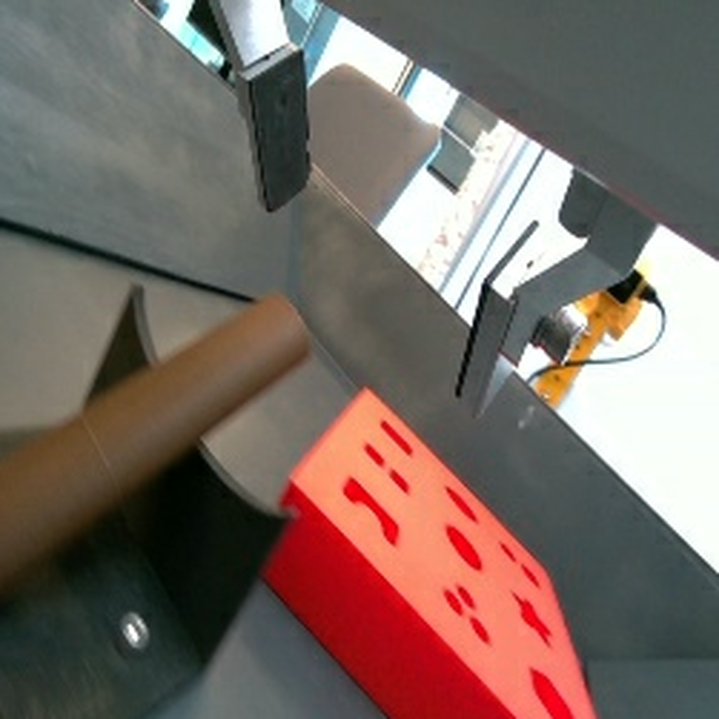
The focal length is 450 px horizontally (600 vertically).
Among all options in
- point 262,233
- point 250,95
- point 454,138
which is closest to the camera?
point 250,95

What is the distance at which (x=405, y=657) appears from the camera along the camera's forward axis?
24.4 cm

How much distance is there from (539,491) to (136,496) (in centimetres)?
46.8

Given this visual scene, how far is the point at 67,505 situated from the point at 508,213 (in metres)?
0.683

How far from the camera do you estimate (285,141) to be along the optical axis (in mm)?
155

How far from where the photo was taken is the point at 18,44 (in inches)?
13.13

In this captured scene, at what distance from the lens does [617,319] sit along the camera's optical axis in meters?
0.568

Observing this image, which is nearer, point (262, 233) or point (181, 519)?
point (181, 519)

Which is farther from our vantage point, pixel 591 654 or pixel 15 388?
pixel 591 654

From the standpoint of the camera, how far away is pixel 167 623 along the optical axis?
0.626ft

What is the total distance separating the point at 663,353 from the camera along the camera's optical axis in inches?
108.51

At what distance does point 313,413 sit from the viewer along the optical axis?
0.467m

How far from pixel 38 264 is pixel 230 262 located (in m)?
0.236

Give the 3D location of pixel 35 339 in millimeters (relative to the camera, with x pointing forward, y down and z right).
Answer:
(263, -9, -195)

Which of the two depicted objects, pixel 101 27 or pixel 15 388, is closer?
pixel 15 388

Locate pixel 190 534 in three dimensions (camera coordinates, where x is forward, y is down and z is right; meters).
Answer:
(0.195, 0.058, -0.075)

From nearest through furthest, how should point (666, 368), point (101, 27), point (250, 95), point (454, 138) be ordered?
1. point (250, 95)
2. point (101, 27)
3. point (666, 368)
4. point (454, 138)

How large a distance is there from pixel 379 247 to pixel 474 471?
268 millimetres

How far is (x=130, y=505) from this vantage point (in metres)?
0.210

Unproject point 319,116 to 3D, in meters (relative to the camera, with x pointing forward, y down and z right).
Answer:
(1.308, -0.537, -0.118)

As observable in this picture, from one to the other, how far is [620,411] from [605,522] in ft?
8.692

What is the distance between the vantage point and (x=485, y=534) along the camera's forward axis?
0.402 meters

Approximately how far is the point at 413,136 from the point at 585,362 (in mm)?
787
